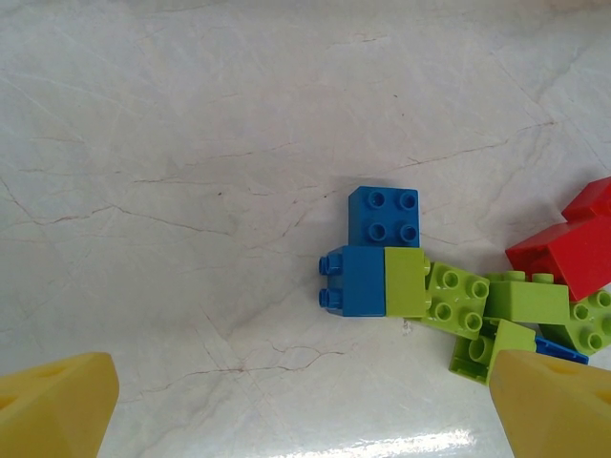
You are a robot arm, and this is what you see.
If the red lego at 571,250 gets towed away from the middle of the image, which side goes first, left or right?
right
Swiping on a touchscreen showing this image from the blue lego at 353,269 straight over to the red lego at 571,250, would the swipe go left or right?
right
